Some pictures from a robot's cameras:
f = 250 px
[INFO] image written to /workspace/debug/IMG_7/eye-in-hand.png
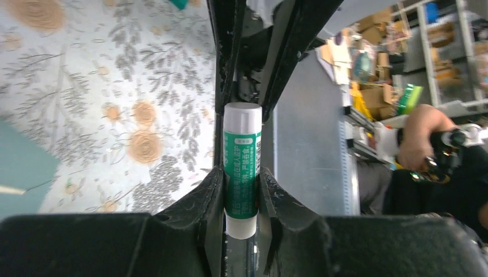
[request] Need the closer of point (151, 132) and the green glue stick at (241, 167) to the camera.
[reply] The nearer one is the green glue stick at (241, 167).
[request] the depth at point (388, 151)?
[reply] Around 39.1 inches.
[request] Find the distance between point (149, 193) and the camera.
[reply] 11.8 inches from the camera.
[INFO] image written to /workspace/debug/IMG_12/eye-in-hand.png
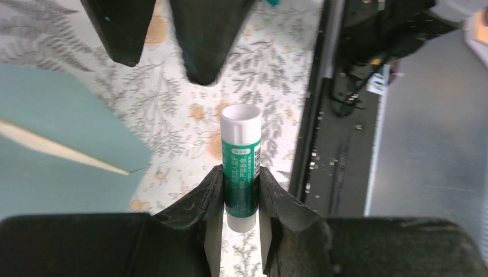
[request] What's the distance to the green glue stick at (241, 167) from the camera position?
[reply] Estimated at 4.7 inches.
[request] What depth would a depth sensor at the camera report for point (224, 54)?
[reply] Approximately 3.4 inches.
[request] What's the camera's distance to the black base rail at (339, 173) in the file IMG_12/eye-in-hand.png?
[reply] Looks like 15.4 inches.
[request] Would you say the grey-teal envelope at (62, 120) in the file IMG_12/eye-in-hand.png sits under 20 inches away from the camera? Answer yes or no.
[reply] yes
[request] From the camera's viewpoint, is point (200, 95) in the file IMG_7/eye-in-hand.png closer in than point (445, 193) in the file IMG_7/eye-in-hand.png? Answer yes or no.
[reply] yes
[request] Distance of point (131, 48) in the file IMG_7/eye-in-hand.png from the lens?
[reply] 12.1 inches from the camera.
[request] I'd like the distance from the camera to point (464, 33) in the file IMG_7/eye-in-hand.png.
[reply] Point (464, 33) in the file IMG_7/eye-in-hand.png sits about 124.8 inches away.
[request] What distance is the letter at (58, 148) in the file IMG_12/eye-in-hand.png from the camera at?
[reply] Its depth is about 10.3 inches.
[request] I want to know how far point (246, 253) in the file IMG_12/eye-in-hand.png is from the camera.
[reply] That's 13.2 inches.
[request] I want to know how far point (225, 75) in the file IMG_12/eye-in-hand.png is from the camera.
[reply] 13.1 inches.
